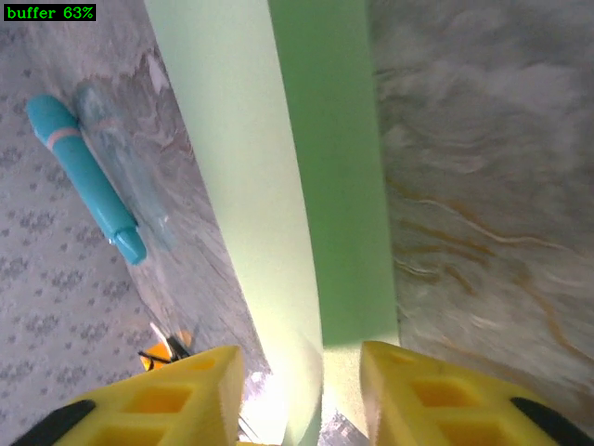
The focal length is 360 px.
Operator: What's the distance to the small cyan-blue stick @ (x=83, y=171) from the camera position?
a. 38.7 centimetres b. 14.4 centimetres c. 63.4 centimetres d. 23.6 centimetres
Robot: a
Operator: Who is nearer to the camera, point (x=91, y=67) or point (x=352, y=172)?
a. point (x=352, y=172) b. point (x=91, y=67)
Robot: a
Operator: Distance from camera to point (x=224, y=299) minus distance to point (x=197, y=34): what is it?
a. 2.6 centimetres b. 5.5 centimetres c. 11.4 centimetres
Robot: c
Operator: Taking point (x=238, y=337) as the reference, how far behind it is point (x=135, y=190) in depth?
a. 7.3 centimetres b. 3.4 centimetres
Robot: a
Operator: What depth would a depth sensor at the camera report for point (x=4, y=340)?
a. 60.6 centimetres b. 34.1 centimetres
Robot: a
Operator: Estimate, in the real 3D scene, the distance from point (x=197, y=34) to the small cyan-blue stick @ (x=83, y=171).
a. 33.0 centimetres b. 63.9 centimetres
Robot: a
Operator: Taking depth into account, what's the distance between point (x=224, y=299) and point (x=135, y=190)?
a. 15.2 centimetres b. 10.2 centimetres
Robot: a
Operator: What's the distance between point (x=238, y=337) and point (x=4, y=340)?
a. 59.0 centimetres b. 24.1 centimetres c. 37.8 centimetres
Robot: a
